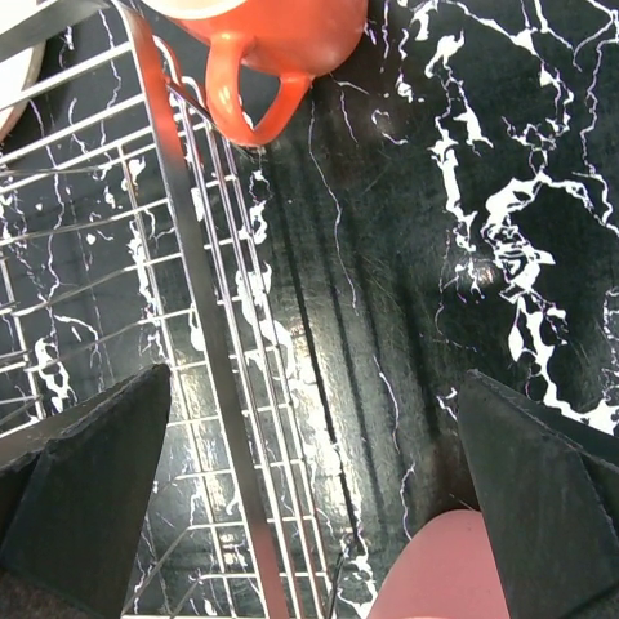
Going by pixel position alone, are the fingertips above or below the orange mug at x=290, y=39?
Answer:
The fingertips appear below the orange mug at x=290, y=39 in the photo.
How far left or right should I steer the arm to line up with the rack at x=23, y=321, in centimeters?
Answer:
The lateral offset of the rack at x=23, y=321 from the gripper fingertips is 20.3 centimeters left.
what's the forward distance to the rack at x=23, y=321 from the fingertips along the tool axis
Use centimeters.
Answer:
The forward distance from the fingertips along the gripper's pointing direction to the rack at x=23, y=321 is 14.4 centimeters.
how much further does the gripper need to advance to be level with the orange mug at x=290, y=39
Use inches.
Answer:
Projected onto the approach axis, the distance from the fingertips to the orange mug at x=290, y=39 comes to 4.9 inches.
